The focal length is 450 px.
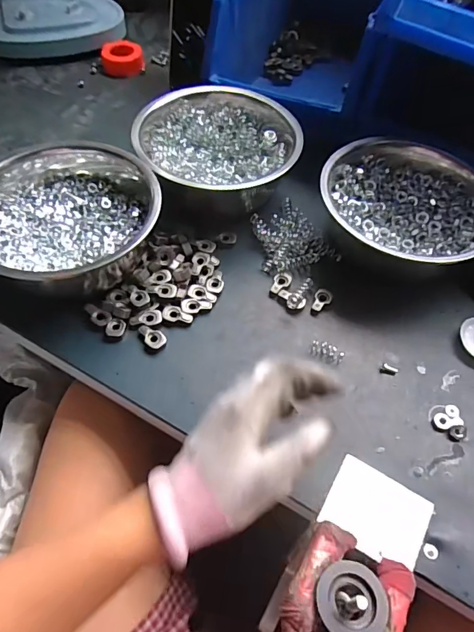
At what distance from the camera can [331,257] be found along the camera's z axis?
1.571 feet

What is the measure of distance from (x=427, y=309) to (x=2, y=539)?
47.3 centimetres

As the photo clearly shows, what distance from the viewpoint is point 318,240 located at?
48.4 centimetres

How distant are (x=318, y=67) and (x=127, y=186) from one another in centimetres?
38.9

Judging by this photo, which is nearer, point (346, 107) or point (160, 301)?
point (160, 301)

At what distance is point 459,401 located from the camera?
0.405 meters

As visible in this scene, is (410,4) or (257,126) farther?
(257,126)

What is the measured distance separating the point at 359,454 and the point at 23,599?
10.16 inches

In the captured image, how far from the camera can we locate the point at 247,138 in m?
0.545

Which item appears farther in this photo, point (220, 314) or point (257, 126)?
point (257, 126)

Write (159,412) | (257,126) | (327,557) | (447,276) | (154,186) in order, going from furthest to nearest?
(257,126) → (447,276) → (154,186) → (159,412) → (327,557)

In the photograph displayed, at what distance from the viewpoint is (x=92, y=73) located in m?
0.655

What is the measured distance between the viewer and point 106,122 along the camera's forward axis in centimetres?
60.7

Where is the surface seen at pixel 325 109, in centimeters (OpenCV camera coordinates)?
(10.1, -23.5, 51.1)

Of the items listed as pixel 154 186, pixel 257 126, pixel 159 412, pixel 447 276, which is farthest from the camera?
pixel 257 126

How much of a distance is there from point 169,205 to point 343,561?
0.367m

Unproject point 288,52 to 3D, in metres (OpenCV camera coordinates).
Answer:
(0.079, -0.401, 0.684)

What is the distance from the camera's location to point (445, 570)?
1.079 feet

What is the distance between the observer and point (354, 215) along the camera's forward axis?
18.98 inches

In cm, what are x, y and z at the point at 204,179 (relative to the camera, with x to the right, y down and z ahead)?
(-3.6, -14.9, 49.0)

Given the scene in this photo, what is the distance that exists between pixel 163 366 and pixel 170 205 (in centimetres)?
18.1

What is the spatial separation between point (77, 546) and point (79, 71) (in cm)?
63.9

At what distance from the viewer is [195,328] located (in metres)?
0.432
